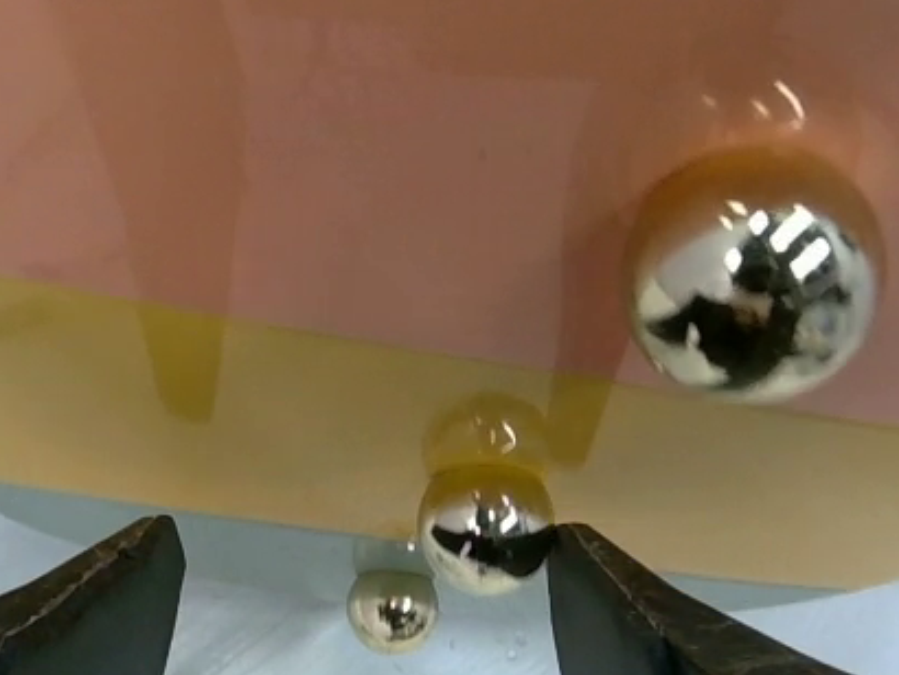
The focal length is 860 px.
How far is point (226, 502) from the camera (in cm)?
16.5
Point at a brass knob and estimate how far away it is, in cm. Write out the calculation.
Location: (755, 244)
Edge pixels: (756, 147), (756, 402)
Apparent size = 402 - 147 = 255 px
True size ≈ 2.5 cm
Distance from the camera = focal length × true size / apparent size = 860 × 2.5 / 255 = 8.4 cm
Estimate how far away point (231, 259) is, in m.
0.107
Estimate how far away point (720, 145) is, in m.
0.087
